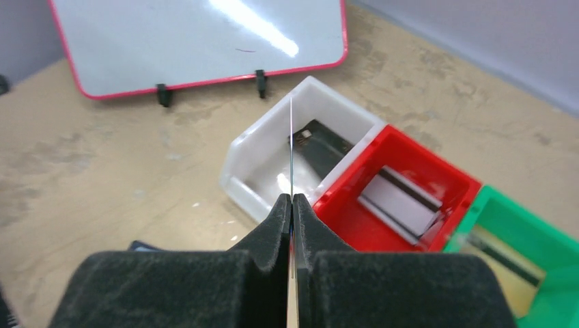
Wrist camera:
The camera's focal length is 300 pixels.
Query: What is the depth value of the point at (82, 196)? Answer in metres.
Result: 0.401
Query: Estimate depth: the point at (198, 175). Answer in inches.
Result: 16.2
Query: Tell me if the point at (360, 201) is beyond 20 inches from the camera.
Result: no
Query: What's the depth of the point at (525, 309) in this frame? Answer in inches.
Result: 11.9
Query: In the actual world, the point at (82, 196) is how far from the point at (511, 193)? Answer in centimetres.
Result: 57.6
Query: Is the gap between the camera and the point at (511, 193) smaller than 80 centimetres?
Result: yes
